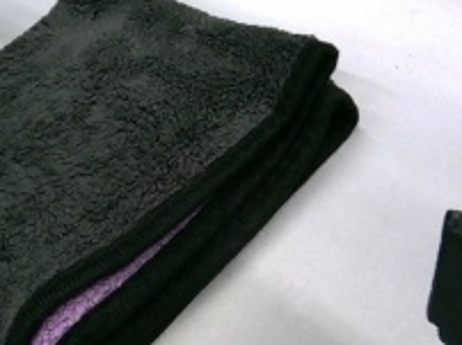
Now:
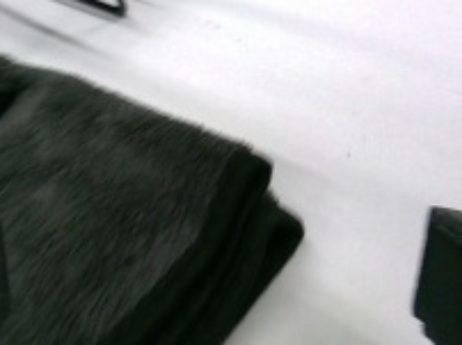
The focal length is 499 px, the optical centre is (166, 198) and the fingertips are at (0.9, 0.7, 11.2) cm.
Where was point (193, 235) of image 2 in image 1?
[269, 108]
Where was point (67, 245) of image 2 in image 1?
[163, 114]
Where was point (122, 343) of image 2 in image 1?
[211, 181]
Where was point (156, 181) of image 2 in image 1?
[238, 70]
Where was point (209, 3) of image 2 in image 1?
out of view
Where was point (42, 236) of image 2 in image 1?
[141, 108]
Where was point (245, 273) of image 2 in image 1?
[313, 138]
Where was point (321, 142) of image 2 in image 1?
[373, 57]
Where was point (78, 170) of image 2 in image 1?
[168, 64]
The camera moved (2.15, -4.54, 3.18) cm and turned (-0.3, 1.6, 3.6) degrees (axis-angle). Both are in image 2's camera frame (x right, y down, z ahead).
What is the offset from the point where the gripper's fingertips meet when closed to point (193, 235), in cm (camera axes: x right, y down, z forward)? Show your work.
Match in image 1: (269, 108)
Lens distortion: small
Without the rotation = (269, 108) rotated by (0.3, -1.6, -3.6) degrees = (249, 100)
Shift in y = 100 − 235 = -135 px
Pixels from centre = 100 − 198 = -98 px
Depth = (focal length × move down − pixels from centre × move ahead) ÷ shift = (499 × (-4.54) − (-98) × 3.18) ÷ (-135) = (-2265.46 − (-311.64)) ÷ (-135) = -1953.82 ÷ (-135) = 14.5 cm
Right of the camera = (x − centre x) × depth ÷ focal length = (193 − 166) × 14.5 ÷ 499 = 0.8 cm
Down from the camera = (y − centre y) × depth ÷ focal length = (235 − 198) × 14.5 ÷ 499 = 1.1 cm
Offset = (right, down, depth) − fingertips = (0.8, 1.1, 14.5) − (0.9, 0.7, 11.2) = (-0.1, 0.4, 3.3) cm
Between the fingers? no
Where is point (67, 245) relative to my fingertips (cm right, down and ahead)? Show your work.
Match in image 1: (163, 114)
Lens distortion: small
Without the rotation = (163, 114) rotated by (0.3, -1.6, -3.6) degrees = (144, 112)
Shift in y = 112 − 245 = -133 px
Pixels from centre = 112 − 198 = -86 px
Depth = (focal length × move down − pixels from centre × move ahead) ÷ shift = (499 × (-4.54) − (-86) × 3.18) ÷ (-133) = (-2265.46 − (-273.48)) ÷ (-133) = -1991.98 ÷ (-133) = 15.0 cm
Right of the camera = (x − centre x) × depth ÷ focal length = (67 − 166) × 15.0 ÷ 499 = -3.0 cm
Down from the camera = (y − centre y) × depth ÷ focal length = (245 − 198) × 15.0 ÷ 499 = 1.4 cm
Offset = (right, down, depth) − fingertips = (-3.0, 1.4, 15.0) − (0.9, 0.7, 11.2) = (-3.9, 0.7, 3.8) cm
Between the fingers? no
